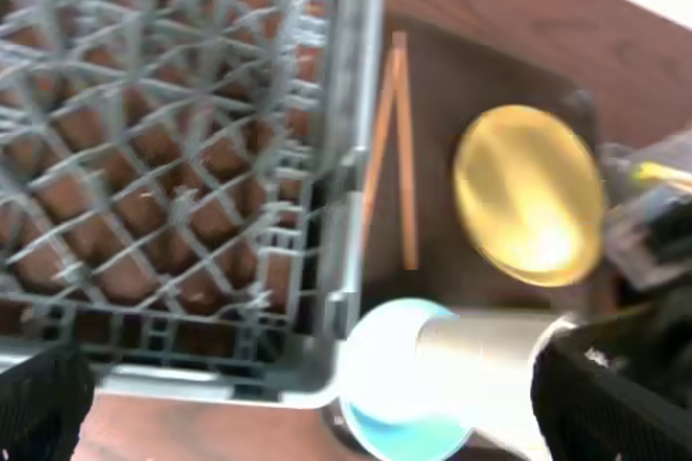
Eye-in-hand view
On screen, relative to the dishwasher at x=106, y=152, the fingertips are lower.
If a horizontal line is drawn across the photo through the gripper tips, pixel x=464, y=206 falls above it.
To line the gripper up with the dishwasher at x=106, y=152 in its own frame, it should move 15 cm to the left and 4 cm down.
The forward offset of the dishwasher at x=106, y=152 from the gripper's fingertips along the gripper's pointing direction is 25 cm.
